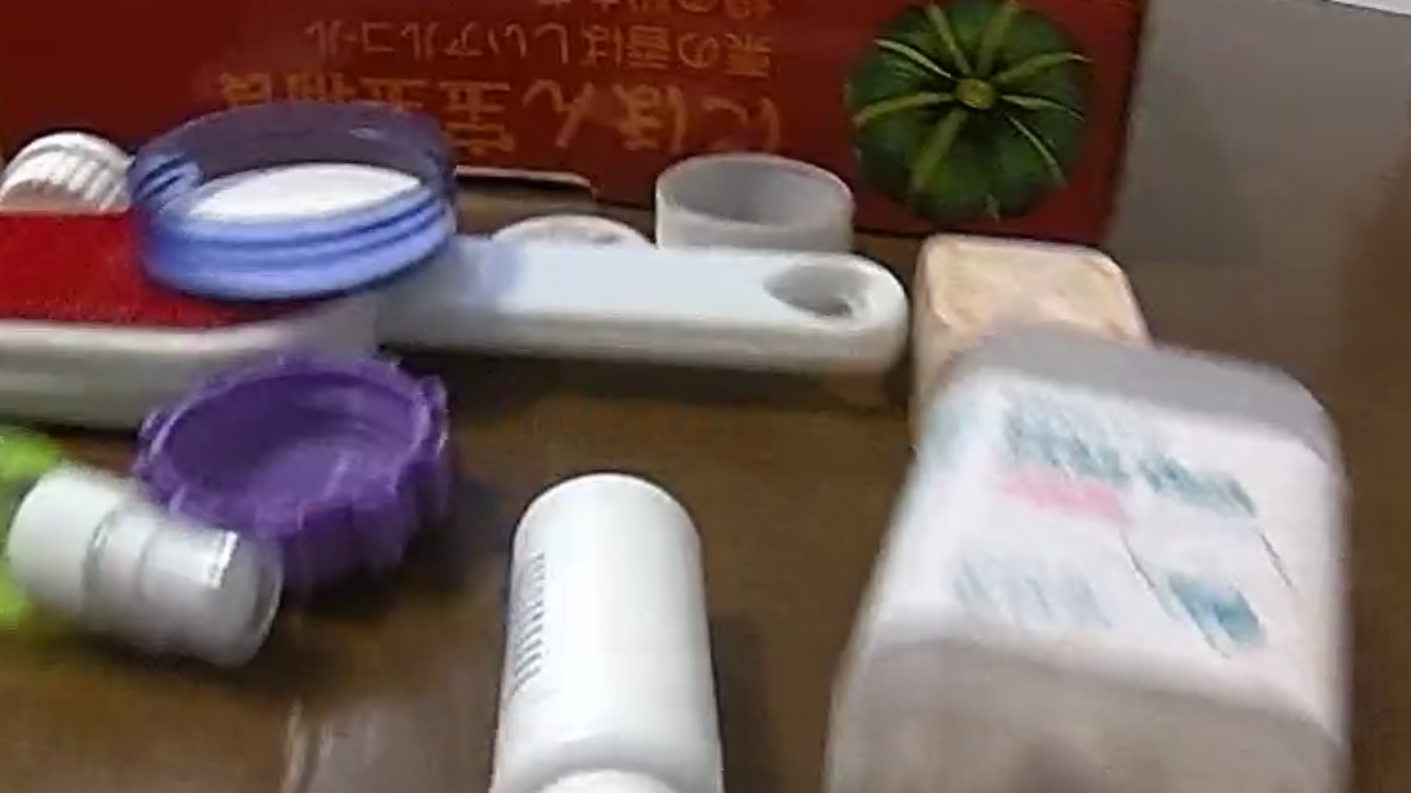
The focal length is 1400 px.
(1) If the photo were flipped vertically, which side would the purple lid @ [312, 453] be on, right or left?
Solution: Left
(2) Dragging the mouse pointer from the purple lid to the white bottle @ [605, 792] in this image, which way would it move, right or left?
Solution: Right
